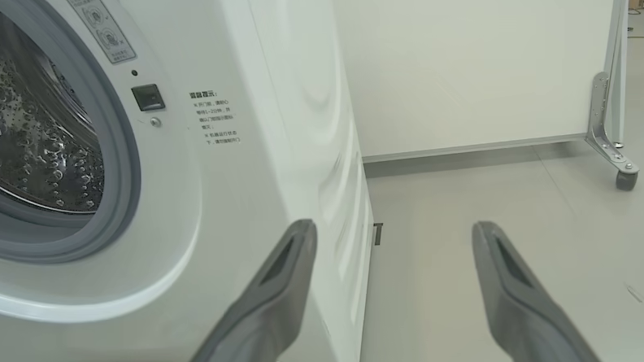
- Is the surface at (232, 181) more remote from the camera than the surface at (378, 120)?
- No
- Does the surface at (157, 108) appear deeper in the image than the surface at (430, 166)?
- No
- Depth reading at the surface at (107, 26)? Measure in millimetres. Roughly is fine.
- 319 mm
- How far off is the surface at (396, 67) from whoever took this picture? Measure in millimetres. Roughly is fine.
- 887 mm
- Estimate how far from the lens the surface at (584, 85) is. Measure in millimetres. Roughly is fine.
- 868 mm
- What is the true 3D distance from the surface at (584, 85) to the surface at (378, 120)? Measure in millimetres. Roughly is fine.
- 491 mm
